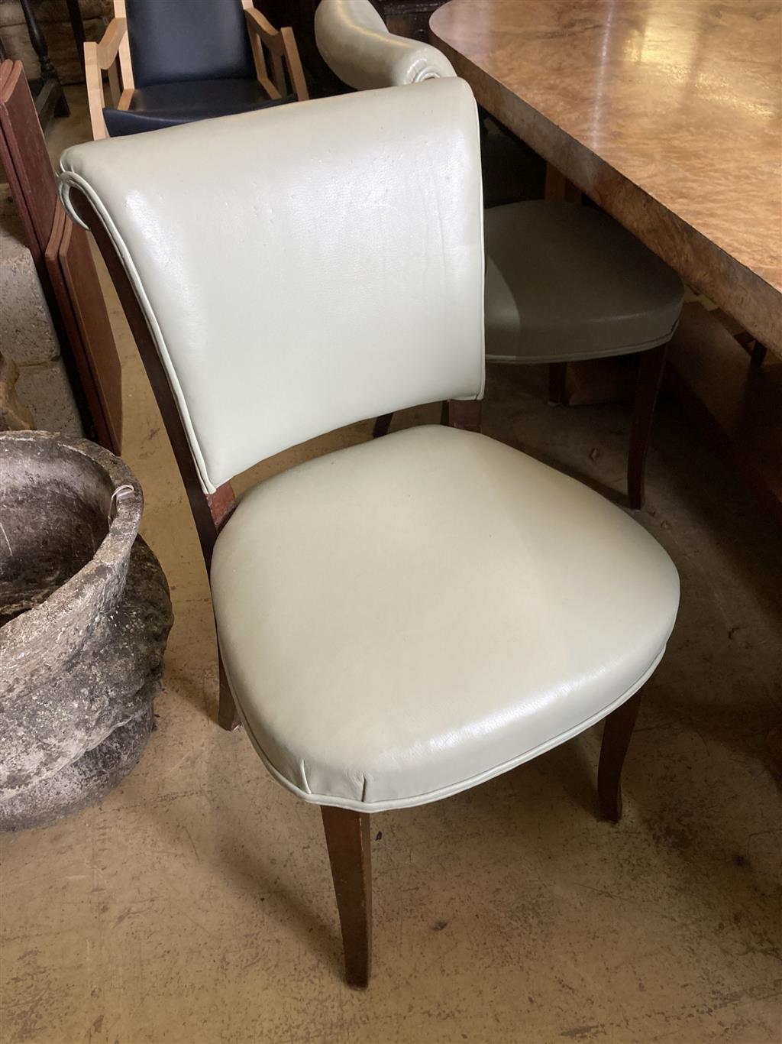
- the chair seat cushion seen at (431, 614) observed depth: 1.211 m.
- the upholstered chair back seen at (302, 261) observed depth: 1.229 m.
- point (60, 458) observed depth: 1.503 m.
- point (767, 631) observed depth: 1.819 m.
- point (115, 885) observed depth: 1.512 m.
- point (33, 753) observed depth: 1.394 m.
